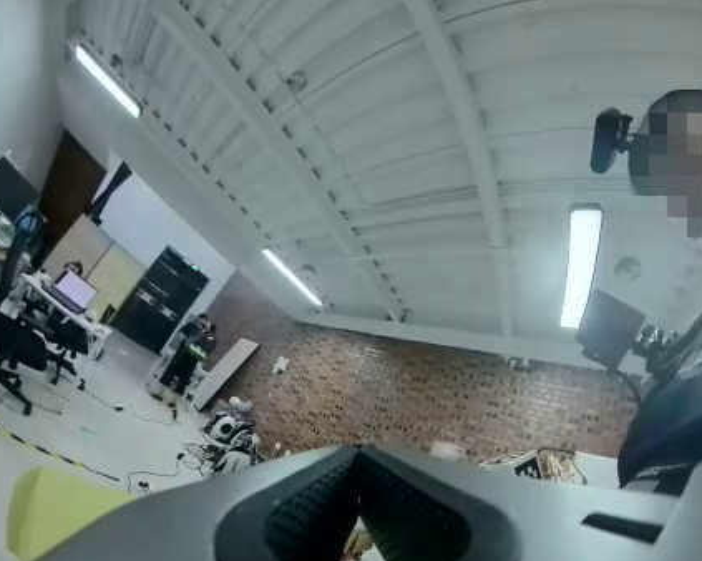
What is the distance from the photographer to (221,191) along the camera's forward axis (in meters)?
3.192

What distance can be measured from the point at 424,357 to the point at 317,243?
1989 mm

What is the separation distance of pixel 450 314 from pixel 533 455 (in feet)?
10.145

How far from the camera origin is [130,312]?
5.996 metres

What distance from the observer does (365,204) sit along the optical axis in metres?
2.410

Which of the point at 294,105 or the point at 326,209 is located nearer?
the point at 294,105

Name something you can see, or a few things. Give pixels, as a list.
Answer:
- mat (65, 505)

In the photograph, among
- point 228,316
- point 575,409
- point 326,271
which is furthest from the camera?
point 228,316

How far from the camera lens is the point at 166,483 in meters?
1.299

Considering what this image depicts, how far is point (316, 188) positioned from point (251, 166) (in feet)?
2.908

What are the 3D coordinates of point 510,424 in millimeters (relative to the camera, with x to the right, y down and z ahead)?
(1553, 1339, 1924)

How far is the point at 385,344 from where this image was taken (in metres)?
3.413

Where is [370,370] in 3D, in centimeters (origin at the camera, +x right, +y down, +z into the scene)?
(27.2, 122.2, 323.7)

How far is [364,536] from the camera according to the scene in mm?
1474

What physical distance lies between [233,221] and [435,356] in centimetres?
326.1

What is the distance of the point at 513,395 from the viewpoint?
209.2cm

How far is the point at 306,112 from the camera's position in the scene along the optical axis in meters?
1.866
